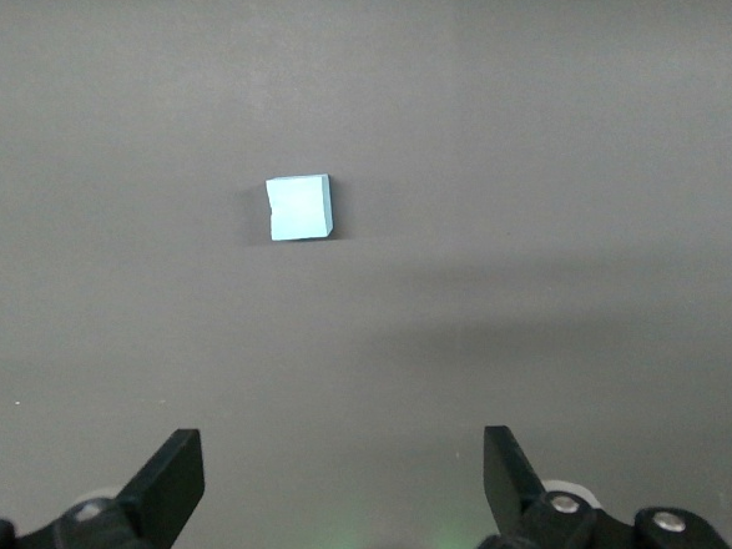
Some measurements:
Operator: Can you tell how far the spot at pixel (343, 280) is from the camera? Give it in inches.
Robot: Depth: 22.8 in.
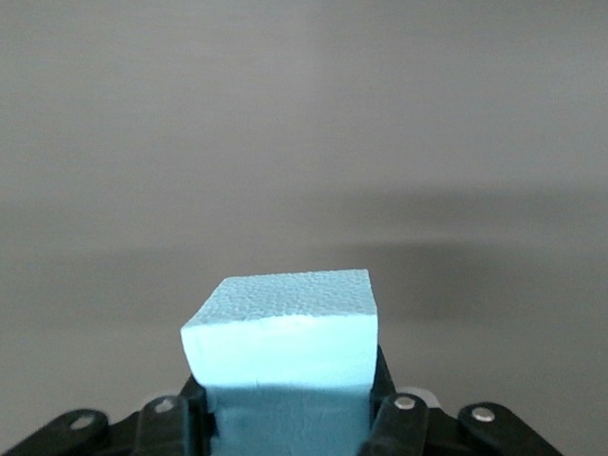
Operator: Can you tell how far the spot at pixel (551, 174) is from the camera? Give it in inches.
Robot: Depth: 13.8 in.
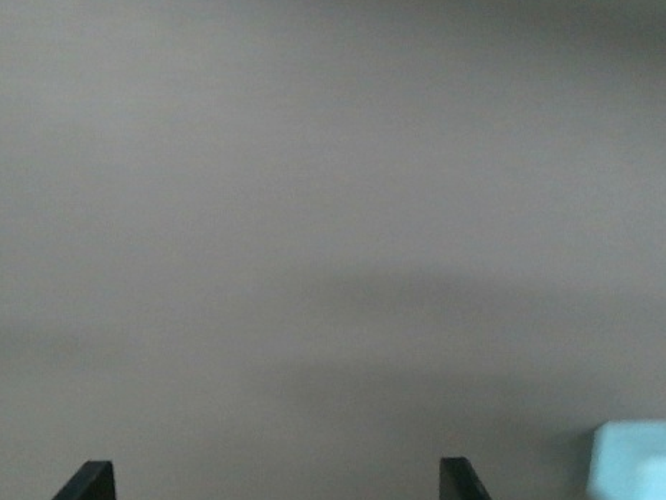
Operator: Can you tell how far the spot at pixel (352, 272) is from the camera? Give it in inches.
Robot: Depth: 17.2 in.
